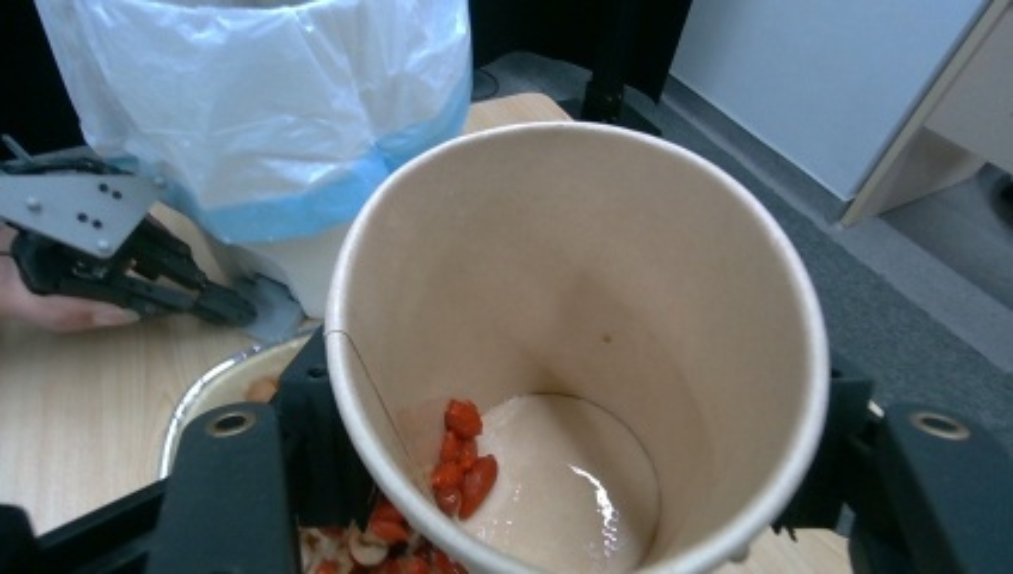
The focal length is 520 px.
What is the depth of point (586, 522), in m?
0.128
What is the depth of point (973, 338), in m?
1.197
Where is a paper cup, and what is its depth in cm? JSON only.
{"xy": [572, 285], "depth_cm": 12.9}
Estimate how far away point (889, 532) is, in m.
0.064
